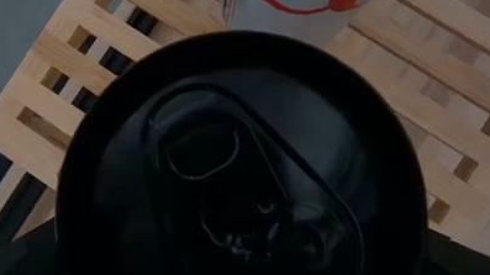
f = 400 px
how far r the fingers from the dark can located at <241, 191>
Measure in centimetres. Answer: About 5 centimetres.
